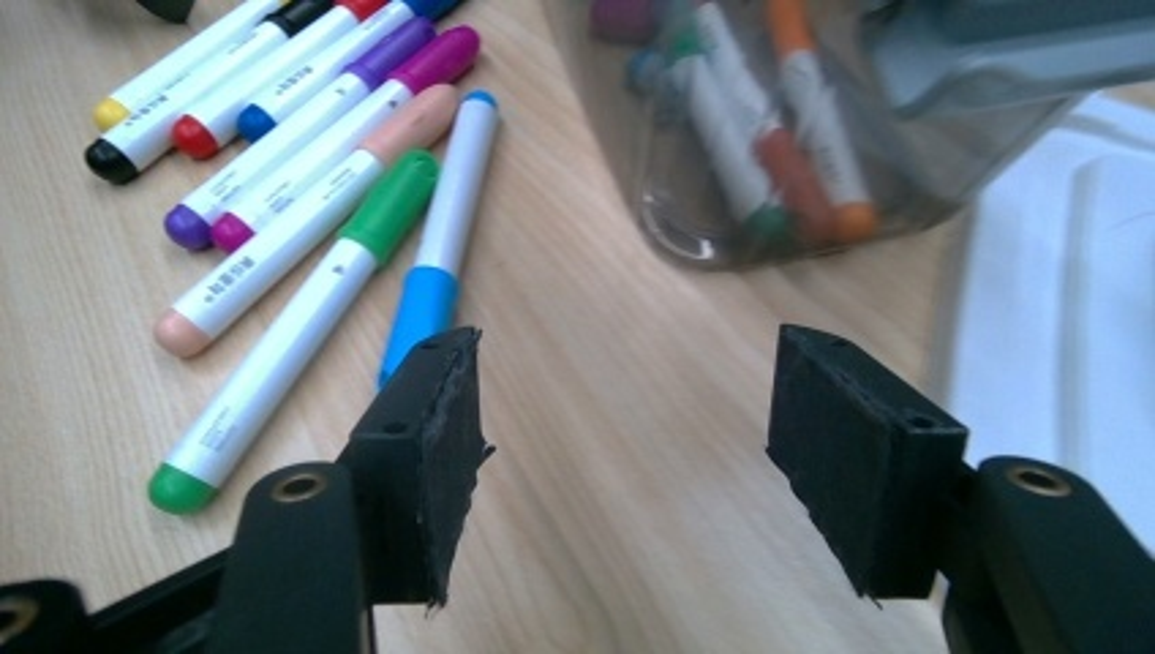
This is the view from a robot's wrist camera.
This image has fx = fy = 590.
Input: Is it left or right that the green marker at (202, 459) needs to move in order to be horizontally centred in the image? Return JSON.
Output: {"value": "right"}
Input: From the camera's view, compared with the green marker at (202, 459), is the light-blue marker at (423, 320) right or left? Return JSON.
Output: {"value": "right"}
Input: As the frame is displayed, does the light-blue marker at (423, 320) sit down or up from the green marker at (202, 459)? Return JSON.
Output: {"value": "up"}
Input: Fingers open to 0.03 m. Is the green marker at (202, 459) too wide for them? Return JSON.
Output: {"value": false}
